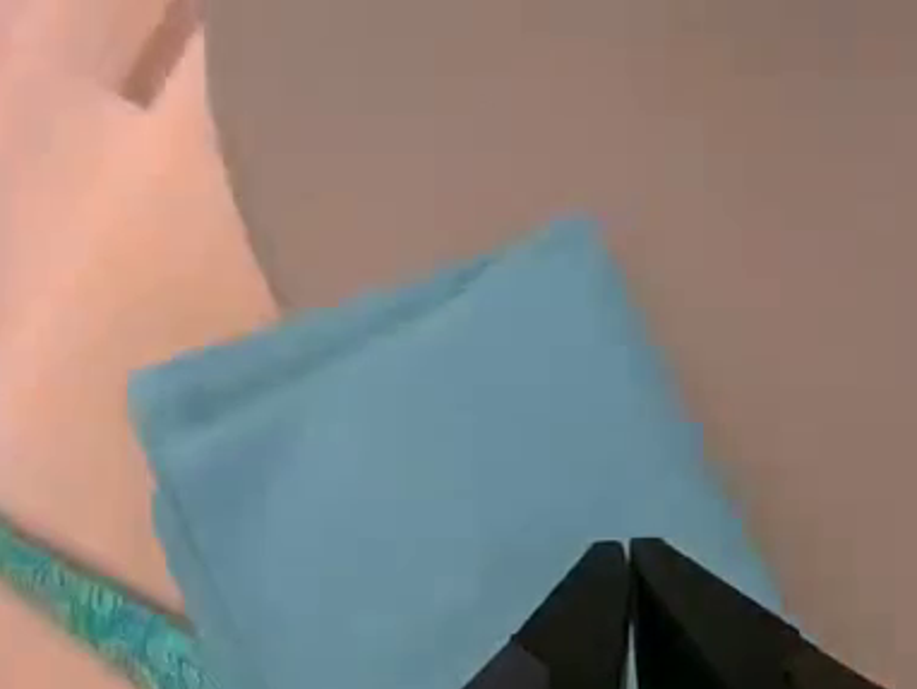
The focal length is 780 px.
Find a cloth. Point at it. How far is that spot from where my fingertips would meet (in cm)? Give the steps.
Where the fingertips would meet: pixel (628, 575), depth ≈ 11.0 cm
Cloth: pixel (402, 447), depth ≈ 18.4 cm
Ahead = object depth − fingertip depth = 18.4 − 11.0 = 7.4 cm
Right of the fingertips ≈ -4.7 cm
Down from the fingertips ≈ -1.7 cm
Distance = √(ahead² + right² + down²) = √(7.4² + (-4.7)² + (-1.7)²) = 8.9 cm
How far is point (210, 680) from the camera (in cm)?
18.8
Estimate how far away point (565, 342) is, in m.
0.185
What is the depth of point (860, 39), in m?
0.189
